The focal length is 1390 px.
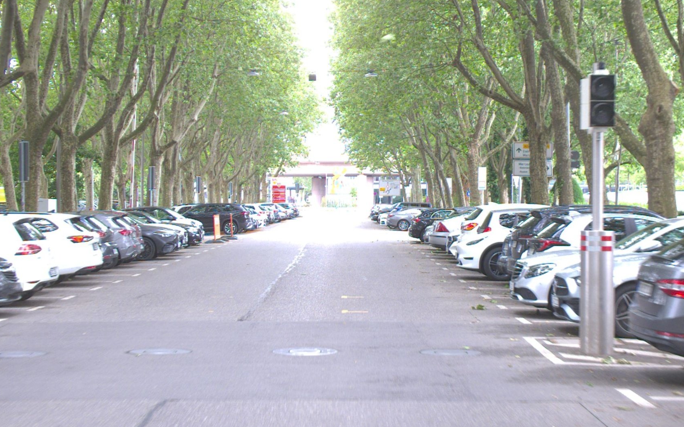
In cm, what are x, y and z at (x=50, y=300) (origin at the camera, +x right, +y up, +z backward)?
(-475, -141, -2263)

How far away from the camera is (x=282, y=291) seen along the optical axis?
2473 cm

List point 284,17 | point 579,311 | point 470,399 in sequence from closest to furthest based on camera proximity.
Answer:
1. point 470,399
2. point 579,311
3. point 284,17

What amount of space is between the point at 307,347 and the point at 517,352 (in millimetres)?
2251

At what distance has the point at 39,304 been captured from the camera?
21630mm

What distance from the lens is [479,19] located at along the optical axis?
61.3 metres

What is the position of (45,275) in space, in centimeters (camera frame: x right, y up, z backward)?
(-458, -95, -2148)

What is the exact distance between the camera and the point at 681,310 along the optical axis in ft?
38.5

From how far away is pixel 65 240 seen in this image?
1043 inches

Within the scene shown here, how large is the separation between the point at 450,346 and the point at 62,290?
11.9 meters

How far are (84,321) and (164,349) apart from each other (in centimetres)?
392

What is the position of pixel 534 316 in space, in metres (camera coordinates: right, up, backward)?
(2.72, -1.45, -19.68)

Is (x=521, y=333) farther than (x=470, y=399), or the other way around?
(x=521, y=333)

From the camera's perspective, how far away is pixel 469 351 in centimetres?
1470

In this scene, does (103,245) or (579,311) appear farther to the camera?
(103,245)

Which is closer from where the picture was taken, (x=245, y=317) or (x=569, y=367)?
(x=569, y=367)

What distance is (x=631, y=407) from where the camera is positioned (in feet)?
34.7

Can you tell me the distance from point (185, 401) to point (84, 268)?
53.4 ft

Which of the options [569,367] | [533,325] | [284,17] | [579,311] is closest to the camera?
[569,367]

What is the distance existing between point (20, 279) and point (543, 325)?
7.17 meters

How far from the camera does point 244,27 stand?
64838 millimetres

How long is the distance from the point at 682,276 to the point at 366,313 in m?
8.24

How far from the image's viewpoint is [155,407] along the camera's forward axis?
10.4 metres
